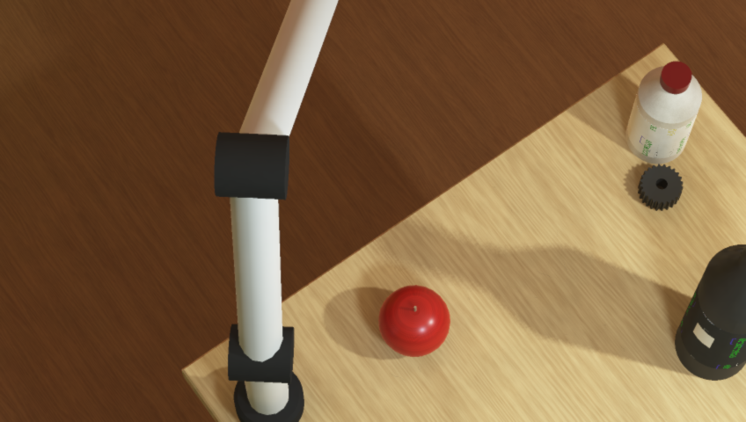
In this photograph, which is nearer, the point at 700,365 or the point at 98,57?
the point at 700,365

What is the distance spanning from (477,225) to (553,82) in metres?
1.02

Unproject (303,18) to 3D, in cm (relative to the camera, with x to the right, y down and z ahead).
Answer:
(-6.1, -16.7, 171.3)

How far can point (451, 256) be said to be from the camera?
2022mm

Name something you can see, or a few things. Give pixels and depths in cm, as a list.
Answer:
- gear [657,194]: 202.5 cm

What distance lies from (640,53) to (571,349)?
1.14 meters

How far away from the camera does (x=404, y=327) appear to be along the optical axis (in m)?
1.93

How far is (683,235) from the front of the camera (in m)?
2.03

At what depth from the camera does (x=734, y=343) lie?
1.86m

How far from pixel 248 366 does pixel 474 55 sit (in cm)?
133.5

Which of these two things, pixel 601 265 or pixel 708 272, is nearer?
pixel 708 272

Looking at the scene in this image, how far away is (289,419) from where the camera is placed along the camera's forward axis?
6.313 feet

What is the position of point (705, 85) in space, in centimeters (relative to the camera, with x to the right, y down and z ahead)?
(50.9, -19.2, 301.6)

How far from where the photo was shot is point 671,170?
203.5cm

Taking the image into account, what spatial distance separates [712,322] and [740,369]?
0.15 m

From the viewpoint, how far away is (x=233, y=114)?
9.830 feet

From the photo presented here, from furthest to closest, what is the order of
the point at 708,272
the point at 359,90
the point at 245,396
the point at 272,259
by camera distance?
the point at 359,90
the point at 245,396
the point at 708,272
the point at 272,259

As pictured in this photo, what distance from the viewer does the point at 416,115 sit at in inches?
117.97
